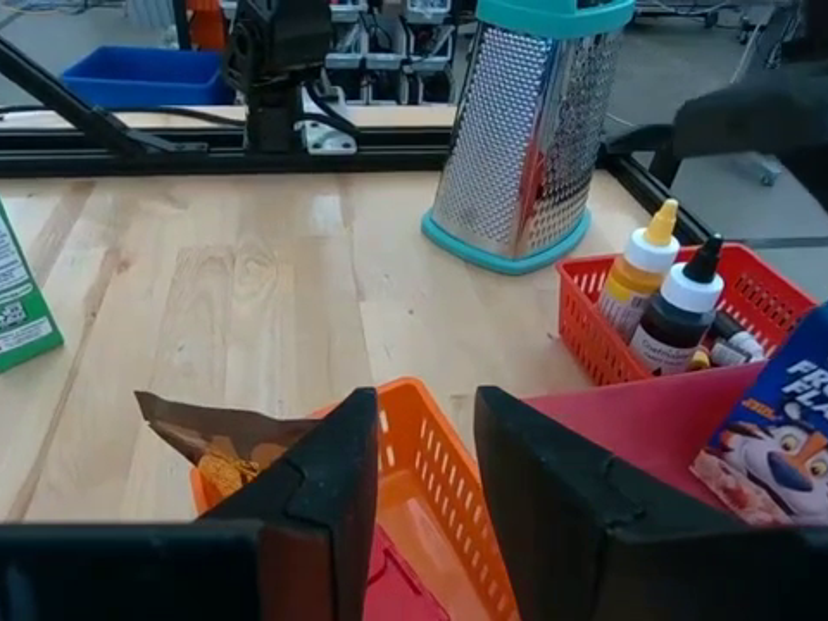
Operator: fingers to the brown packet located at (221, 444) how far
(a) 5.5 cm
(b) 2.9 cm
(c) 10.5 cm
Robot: c
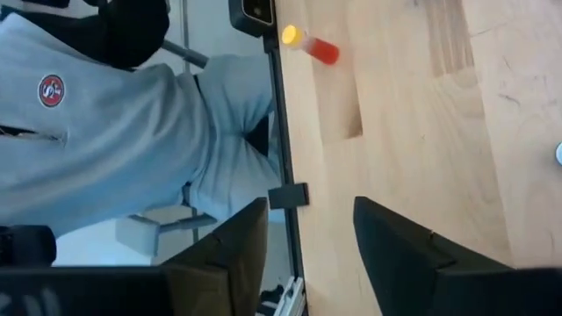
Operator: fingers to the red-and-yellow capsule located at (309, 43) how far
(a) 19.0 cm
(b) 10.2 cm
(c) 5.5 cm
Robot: a
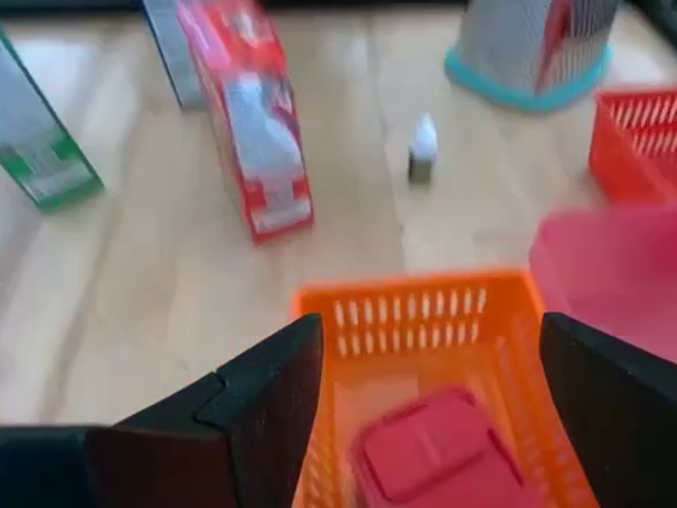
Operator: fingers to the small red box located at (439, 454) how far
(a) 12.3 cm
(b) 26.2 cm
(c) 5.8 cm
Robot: c
